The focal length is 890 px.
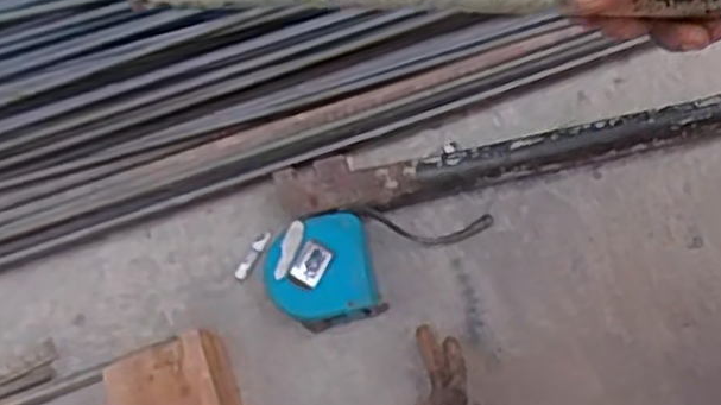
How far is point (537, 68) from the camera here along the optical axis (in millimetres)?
701

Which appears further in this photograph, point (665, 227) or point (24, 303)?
point (24, 303)

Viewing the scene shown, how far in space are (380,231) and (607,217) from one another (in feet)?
0.584

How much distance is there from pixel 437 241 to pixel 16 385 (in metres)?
0.325

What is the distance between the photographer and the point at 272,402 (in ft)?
2.345

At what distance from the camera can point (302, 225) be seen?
68.9 centimetres

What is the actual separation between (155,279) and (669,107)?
0.421 m

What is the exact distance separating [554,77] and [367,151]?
0.537 ft

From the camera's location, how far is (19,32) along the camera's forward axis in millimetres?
760

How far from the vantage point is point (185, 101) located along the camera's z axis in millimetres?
750

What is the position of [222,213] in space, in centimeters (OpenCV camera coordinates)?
(-10.4, 0.8, 75.4)

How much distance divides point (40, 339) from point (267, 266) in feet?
0.621

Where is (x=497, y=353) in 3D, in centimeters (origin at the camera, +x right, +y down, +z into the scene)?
(10.4, 11.4, 66.8)

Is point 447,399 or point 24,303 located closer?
point 447,399

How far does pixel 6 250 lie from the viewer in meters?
0.746

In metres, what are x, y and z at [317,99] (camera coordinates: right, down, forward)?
(-0.031, -0.084, 0.744)

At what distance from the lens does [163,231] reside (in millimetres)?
755

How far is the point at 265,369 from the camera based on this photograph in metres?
0.720

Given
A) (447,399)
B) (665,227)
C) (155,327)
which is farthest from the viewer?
(155,327)

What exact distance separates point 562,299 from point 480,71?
0.627 ft

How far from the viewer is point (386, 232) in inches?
27.87

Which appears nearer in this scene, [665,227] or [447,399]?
[447,399]

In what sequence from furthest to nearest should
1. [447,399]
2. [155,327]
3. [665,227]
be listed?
[155,327]
[665,227]
[447,399]
